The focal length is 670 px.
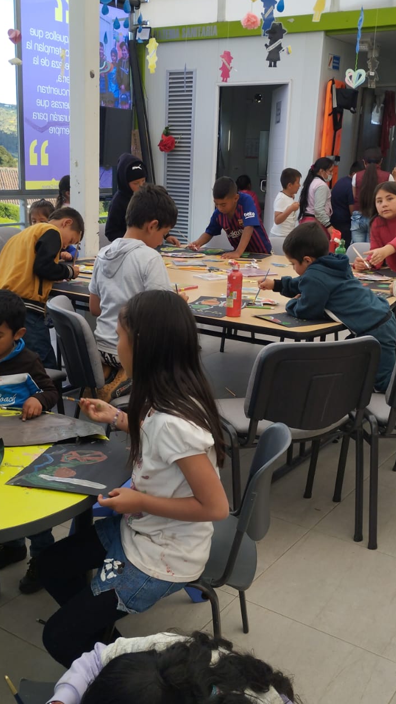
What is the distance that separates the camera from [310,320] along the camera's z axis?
123 inches

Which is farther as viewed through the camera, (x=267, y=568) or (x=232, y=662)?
(x=267, y=568)

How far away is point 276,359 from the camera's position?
2.39 metres

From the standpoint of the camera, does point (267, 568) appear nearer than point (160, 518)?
No

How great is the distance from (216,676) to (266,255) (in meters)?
4.38

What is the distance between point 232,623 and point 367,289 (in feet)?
5.37

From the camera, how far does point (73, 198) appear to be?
5.08 m

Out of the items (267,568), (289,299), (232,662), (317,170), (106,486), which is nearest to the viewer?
(232,662)

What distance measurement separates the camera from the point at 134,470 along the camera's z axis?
1.60 m

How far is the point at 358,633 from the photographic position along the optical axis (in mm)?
2194

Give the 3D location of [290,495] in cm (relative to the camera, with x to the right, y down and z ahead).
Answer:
(43, 67, 315)

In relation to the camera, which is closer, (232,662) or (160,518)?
(232,662)

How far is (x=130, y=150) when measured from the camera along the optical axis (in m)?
9.30

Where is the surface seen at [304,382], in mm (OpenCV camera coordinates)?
(387, 113, 2461)

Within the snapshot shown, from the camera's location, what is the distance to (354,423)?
9.18 ft

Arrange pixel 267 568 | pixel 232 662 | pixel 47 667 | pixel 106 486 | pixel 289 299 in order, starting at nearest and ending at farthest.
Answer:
pixel 232 662
pixel 106 486
pixel 47 667
pixel 267 568
pixel 289 299

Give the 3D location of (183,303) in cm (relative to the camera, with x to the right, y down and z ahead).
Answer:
(-4, -12, 159)

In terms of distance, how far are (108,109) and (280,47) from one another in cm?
260

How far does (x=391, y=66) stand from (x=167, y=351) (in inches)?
363

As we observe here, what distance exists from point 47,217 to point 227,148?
5.31 meters

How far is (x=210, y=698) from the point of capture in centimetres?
100

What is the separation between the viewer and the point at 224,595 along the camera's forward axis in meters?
2.37

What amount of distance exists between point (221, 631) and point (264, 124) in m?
8.98
